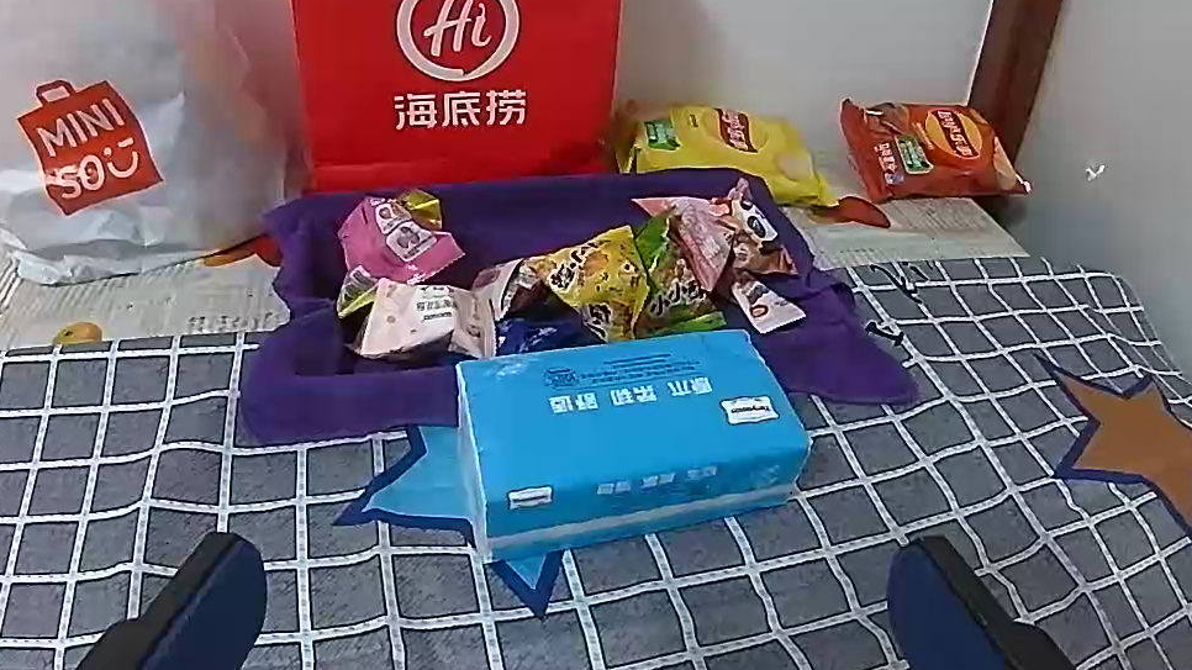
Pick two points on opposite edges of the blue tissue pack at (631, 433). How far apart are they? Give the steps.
True span: about 9.3 cm
Edges: (621, 343), (643, 533)
Span in pixels = sqrt((643 - 621)^2 + (533 - 343)^2) = 191 px
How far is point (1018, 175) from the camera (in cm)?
67.7
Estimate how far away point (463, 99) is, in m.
0.52
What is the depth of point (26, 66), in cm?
37.3
